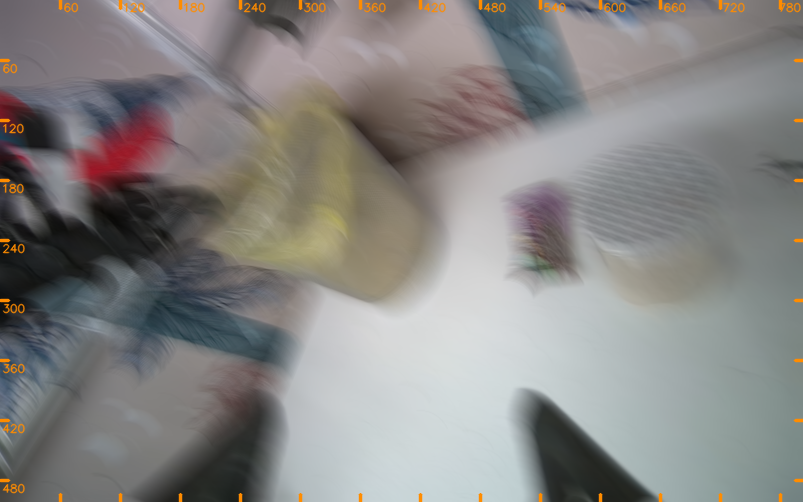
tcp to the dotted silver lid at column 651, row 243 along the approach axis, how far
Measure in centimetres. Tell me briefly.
Close to 11 cm.
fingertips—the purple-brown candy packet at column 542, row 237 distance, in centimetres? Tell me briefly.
Estimated at 31 cm.
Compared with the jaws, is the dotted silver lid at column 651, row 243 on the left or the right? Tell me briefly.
Right, judging by the image.
